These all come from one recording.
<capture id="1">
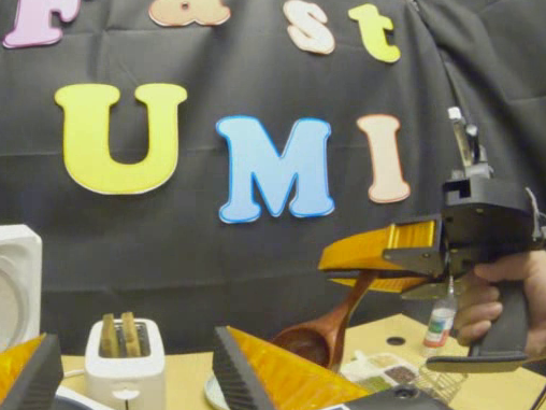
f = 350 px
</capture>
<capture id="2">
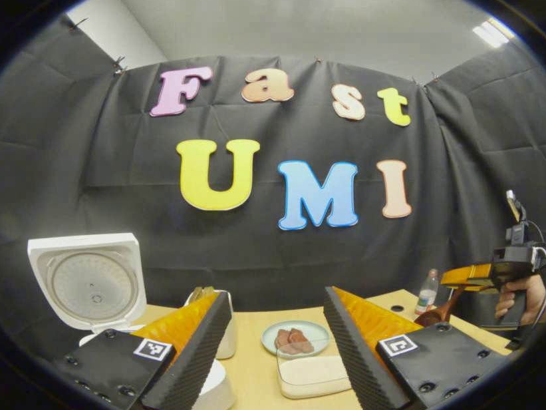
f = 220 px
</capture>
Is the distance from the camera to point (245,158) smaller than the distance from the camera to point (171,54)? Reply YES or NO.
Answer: YES
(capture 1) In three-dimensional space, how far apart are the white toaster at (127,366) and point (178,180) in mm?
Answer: 557
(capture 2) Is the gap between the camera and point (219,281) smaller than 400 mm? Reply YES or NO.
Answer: NO
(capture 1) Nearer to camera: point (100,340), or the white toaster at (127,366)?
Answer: white toaster at (127,366)
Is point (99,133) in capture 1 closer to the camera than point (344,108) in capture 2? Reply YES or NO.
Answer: YES
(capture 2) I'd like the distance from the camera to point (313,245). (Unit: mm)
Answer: 889
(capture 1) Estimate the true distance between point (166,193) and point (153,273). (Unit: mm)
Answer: 242
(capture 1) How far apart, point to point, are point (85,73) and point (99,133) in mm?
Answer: 214
